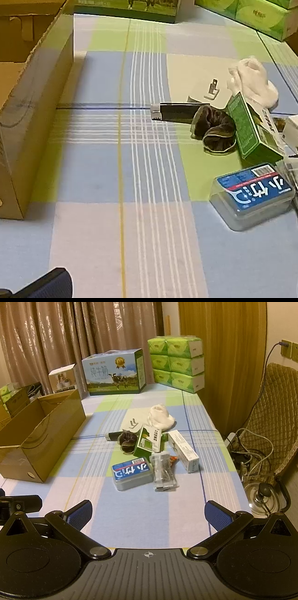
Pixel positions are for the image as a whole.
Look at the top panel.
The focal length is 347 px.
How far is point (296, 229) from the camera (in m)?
0.379
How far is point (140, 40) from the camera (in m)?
0.636
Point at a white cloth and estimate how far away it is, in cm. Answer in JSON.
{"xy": [253, 76], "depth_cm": 51.8}
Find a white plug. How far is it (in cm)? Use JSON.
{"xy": [206, 90], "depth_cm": 49.3}
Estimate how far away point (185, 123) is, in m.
0.481
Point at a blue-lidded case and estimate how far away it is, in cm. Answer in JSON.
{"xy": [253, 194], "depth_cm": 36.0}
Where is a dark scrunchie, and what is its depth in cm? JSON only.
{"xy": [214, 126], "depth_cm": 44.7}
